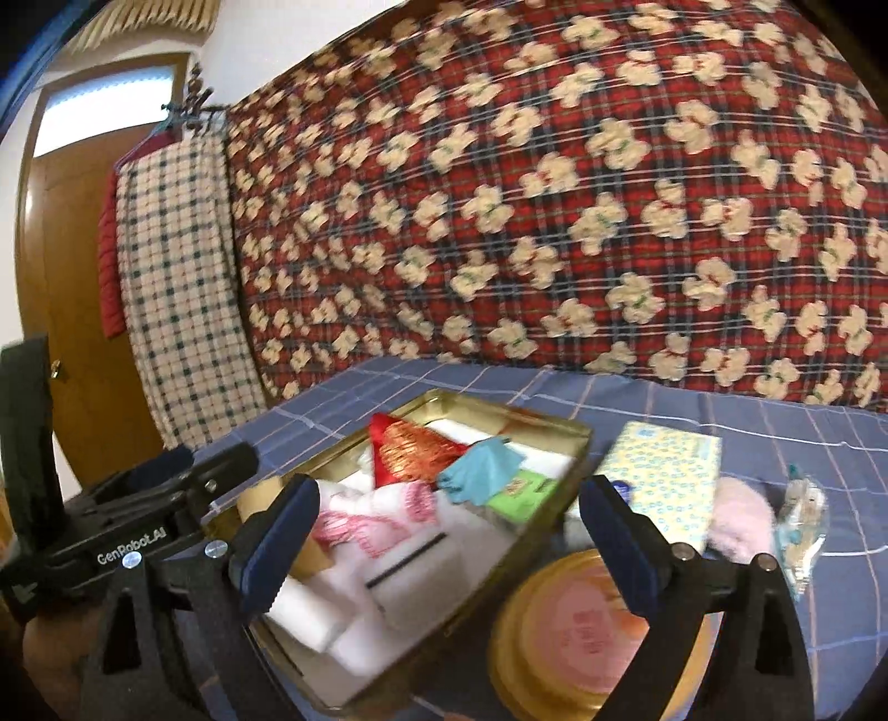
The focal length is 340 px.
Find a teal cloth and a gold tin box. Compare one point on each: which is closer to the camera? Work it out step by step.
Teal cloth: pixel (480, 468), depth ≈ 24.4 cm
Gold tin box: pixel (560, 427), depth ≈ 29.3 cm
Depths: 24.4 < 29.3
Answer: teal cloth
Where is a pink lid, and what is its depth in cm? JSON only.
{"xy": [577, 638], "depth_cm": 11.2}
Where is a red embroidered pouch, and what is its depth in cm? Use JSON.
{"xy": [410, 449], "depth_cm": 27.5}
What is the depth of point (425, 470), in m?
0.264
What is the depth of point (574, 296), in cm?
43.4
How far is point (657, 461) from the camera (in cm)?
20.8
